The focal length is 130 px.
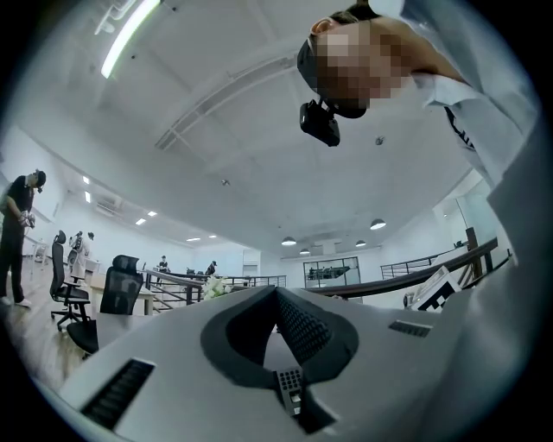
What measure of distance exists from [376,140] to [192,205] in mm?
4001

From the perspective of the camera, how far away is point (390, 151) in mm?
2328

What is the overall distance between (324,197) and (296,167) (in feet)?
5.166

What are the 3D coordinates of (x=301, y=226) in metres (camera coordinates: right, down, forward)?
(1.185, 0.296, 5.991)

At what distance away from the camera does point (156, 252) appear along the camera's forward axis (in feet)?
15.027

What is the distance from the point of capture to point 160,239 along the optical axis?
15.862ft

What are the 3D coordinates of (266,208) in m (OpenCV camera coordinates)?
(-0.364, -0.435, 4.773)

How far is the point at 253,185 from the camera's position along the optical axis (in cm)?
365.6

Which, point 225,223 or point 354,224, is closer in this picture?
point 225,223

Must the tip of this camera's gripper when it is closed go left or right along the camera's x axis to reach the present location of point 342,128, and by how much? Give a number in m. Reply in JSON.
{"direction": "right", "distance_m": 1.272}

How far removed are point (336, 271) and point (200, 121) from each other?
7036 millimetres

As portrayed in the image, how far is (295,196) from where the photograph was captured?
412.9cm

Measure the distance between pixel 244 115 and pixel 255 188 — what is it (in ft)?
6.946

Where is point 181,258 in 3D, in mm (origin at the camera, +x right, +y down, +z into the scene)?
(-4735, 1925, 5589)

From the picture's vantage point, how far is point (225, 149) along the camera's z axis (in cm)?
252.0

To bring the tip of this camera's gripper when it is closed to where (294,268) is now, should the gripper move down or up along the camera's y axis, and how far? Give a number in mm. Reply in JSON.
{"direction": "down", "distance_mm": 2254}

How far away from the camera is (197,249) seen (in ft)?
20.039

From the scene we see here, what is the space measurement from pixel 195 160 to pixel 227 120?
1.320m

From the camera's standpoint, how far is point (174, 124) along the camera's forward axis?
1.638 meters

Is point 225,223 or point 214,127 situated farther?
point 225,223

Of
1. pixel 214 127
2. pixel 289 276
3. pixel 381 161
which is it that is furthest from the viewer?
pixel 289 276

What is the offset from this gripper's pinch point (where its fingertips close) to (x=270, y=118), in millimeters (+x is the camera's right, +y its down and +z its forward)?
(-107, -1863, 1871)

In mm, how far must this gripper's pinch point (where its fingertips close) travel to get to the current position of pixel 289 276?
6416

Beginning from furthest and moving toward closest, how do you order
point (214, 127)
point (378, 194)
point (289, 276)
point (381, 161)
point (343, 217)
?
point (289, 276) > point (343, 217) > point (378, 194) > point (381, 161) > point (214, 127)

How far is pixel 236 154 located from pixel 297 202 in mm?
2517

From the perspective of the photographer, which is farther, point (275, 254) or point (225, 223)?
point (275, 254)

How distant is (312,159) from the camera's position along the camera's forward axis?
2.839 metres
